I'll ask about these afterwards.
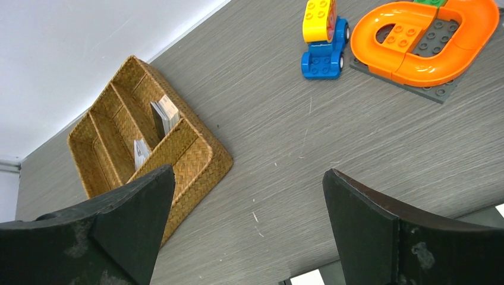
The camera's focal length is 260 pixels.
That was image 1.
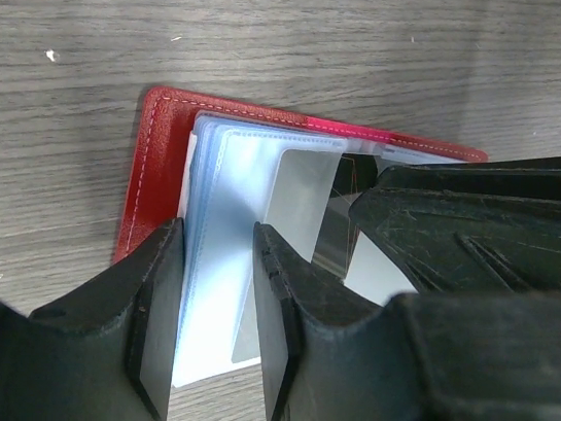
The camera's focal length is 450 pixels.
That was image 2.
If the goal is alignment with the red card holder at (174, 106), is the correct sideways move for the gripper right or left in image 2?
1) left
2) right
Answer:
1
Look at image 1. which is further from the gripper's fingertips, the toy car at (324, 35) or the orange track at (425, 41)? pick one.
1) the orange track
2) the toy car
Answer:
1
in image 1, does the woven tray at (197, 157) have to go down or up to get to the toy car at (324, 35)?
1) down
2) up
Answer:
2
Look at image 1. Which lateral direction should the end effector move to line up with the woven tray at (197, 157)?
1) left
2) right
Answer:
1
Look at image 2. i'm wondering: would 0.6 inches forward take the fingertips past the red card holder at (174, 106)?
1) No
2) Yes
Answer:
1
